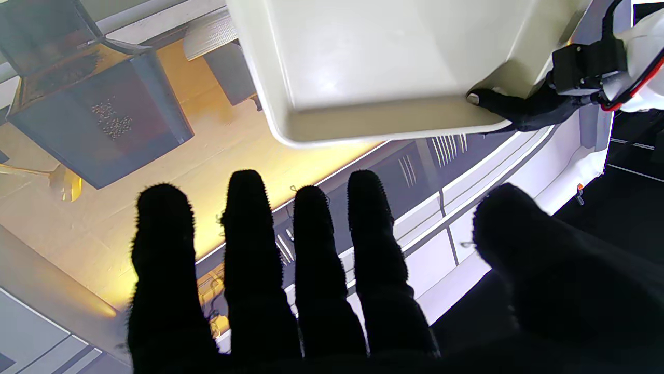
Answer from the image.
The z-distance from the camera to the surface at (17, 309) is 17.4 inches.
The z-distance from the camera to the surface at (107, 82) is 16.0 inches.
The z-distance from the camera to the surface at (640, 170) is 107.7 inches.
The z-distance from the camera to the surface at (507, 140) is 32.5 inches.
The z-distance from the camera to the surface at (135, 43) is 16.1 inches.
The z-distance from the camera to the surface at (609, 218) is 98.5 inches.
